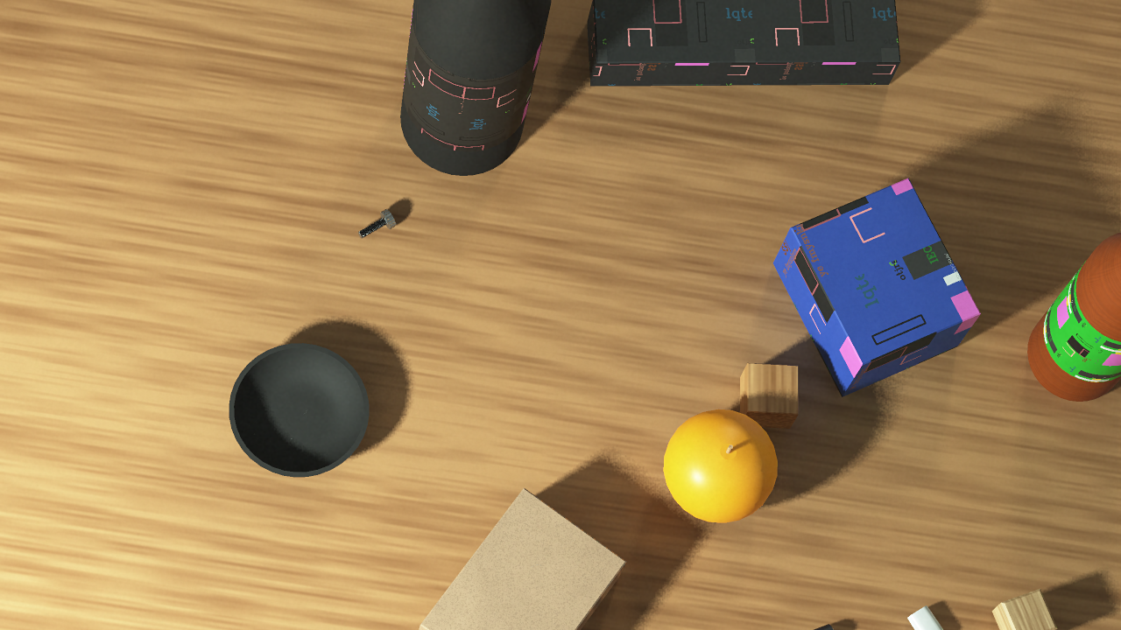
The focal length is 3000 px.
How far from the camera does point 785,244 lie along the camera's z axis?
1792 millimetres

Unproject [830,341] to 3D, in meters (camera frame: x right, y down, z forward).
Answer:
(0.161, 0.016, 1.784)

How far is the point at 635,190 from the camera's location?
6.028 ft

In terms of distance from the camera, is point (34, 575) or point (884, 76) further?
point (884, 76)

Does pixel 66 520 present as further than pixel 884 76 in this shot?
No

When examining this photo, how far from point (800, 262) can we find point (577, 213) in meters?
0.144

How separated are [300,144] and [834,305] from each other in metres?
0.340

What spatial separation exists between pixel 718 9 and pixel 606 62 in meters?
0.079

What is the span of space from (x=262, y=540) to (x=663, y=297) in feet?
0.934

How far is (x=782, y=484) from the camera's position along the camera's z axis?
1786 millimetres

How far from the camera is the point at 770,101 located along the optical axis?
1865mm

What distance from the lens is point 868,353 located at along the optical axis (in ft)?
5.737

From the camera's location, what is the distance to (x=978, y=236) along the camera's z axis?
184.9 cm

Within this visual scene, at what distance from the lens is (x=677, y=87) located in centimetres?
186.2

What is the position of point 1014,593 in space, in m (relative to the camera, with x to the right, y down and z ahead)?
(0.269, 0.165, 1.778)

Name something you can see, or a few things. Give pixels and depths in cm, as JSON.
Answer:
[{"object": "box", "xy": [742, 42], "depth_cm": 183.5}, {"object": "bolt", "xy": [378, 224], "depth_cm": 180.5}]

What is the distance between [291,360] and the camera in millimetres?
1767
